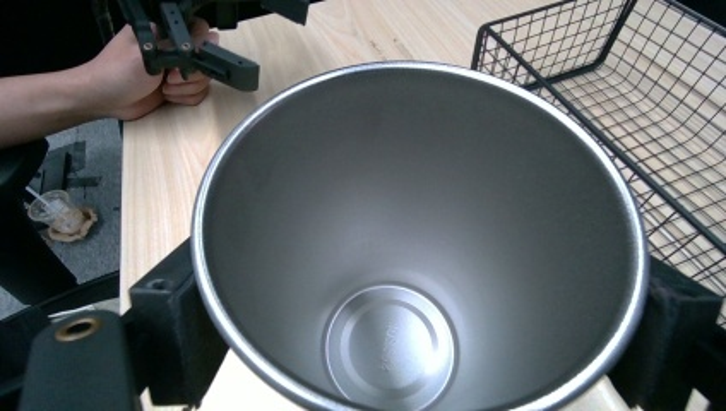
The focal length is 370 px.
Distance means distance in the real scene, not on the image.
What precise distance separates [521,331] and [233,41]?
0.436 m

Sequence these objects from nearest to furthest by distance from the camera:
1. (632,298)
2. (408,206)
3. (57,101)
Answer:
(632,298), (408,206), (57,101)

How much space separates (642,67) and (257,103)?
0.368 meters

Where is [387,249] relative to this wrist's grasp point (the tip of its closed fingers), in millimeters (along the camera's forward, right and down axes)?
(11, 0, 8)

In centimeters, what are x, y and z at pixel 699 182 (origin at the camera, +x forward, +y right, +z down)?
(27.4, 25.0, -1.7)

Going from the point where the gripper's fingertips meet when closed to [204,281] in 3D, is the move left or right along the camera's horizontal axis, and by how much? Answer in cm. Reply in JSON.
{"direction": "left", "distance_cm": 3.6}

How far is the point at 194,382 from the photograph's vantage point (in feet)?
0.231

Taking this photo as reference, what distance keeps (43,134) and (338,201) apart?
1.185 feet

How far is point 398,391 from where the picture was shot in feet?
0.339

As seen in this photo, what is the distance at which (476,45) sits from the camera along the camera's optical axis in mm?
280

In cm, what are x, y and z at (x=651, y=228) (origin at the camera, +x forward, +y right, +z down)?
(25.4, 19.9, 1.6)

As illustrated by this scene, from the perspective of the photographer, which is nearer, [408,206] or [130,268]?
[408,206]

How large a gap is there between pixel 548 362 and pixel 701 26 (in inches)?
19.27

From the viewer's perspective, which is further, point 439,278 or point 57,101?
point 57,101

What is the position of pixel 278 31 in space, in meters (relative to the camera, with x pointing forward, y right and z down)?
(0.426, -0.097, -0.199)

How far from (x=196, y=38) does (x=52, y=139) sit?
4.551 feet

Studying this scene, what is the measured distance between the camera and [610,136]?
30.7 centimetres

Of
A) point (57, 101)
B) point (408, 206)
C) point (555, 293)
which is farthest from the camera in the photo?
point (57, 101)

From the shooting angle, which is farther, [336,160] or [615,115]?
[615,115]

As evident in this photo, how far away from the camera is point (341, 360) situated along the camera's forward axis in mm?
111

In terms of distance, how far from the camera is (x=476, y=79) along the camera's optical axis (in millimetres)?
86

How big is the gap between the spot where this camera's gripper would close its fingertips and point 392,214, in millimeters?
6

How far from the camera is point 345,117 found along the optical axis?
0.305 feet

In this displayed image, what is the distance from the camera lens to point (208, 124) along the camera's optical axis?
0.343 metres

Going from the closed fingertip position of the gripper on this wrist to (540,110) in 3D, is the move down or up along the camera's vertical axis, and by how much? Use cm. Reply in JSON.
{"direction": "up", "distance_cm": 2.8}

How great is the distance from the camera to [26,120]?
310 millimetres
